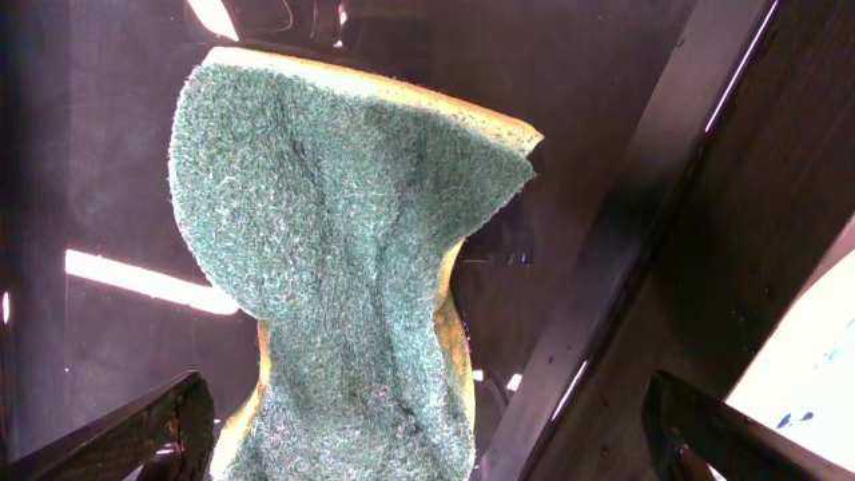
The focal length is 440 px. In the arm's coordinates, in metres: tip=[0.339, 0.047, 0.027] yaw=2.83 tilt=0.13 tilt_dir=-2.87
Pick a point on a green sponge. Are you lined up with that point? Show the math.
Green sponge: at (334, 241)
Spot straight below the gripper: (421, 377)
Error right in the image: about -0.017 m
Error up in the image: about 0.034 m
Image right, in the arm's axes = (cos(yaw), sin(yaw)) = (cos(2.83), sin(2.83)) = (-0.952, 0.307)
Image up, in the arm's axes = (-sin(yaw), cos(yaw)) = (-0.307, -0.952)
Move = error right * image right + error up * image up = -0.017 * (-0.952, 0.307) + 0.034 * (-0.307, -0.952) = (0.006, -0.038) m
New position = tip + move = (0.339, 0.047) + (0.006, -0.038) = (0.345, 0.009) m
Length of the move = sqrt(0.006^2 + (-0.038)^2) = 0.038 m
Lined up (within 0.02 m)? 0.038 >= 0.02, so no
